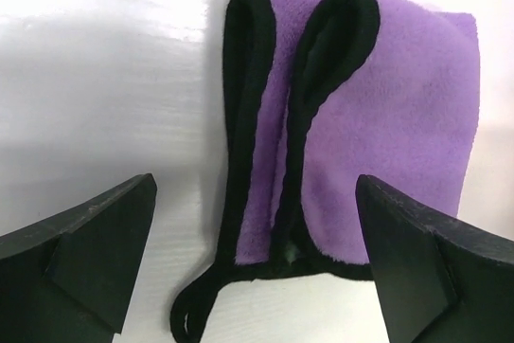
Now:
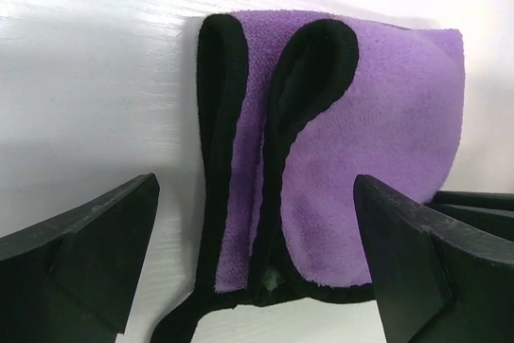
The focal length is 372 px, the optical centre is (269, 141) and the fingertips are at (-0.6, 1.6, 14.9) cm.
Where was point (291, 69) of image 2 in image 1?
[314, 41]
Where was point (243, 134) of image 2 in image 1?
[268, 106]
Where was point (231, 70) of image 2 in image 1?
[259, 41]
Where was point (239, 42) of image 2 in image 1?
[268, 14]
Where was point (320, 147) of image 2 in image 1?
[341, 124]
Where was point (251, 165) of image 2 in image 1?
[274, 139]
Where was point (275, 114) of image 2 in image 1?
[299, 85]
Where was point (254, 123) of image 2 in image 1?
[278, 96]
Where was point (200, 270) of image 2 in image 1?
[221, 241]
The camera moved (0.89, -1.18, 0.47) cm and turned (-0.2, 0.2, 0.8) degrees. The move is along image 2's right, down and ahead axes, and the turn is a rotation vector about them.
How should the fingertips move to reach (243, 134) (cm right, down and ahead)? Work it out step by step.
Same point in image 1: (268, 106)
Lens distortion: small
Without the rotation = (268, 106) rotated by (0.2, -0.2, -0.8) degrees = (266, 105)
Disparity in y = 105 - 134 = -29 px
Pixels from centre = 105 - 141 = -36 px
Depth = (focal length * move down - pixels from centre * move ahead) / disparity = (372 * (-1.18) - (-36) * 0.47) / (-29) = (-438.96 - (-16.92)) / (-29) = -422.04 / (-29) = 14.6 cm
Right of the camera = (x - centre x) * depth / focal length = (243 - 269) * 14.6 / 372 = -1.0 cm
Down from the camera = (y - centre y) * depth / focal length = (134 - 141) * 14.6 / 372 = -0.3 cm
From the fingertips = (right, down, depth) - fingertips = (-1.0, -0.3, 14.6) - (-0.6, 1.6, 14.9) = (-0.4, -1.9, -0.3) cm
Between the fingers? maybe
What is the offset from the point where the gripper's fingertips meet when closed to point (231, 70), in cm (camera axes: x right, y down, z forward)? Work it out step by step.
Same point in image 1: (259, 41)
Lens distortion: small
Without the rotation = (259, 41) rotated by (0.2, -0.2, -0.8) degrees = (256, 40)
Disparity in y = 40 - 70 = -30 px
Pixels from centre = 40 - 141 = -101 px
Depth = (focal length * move down - pixels from centre * move ahead) / disparity = (372 * (-1.18) - (-101) * 0.47) / (-30) = (-438.96 - (-47.47)) / (-30) = -391.49 / (-30) = 13.0 cm
Right of the camera = (x - centre x) * depth / focal length = (231 - 269) * 13.0 / 372 = -1.3 cm
Down from the camera = (y - centre y) * depth / focal length = (70 - 141) * 13.0 / 372 = -2.5 cm
From the fingertips = (right, down, depth) - fingertips = (-1.3, -2.5, 13.0) - (-0.6, 1.6, 14.9) = (-0.7, -4.1, -1.9) cm
Between the fingers? no
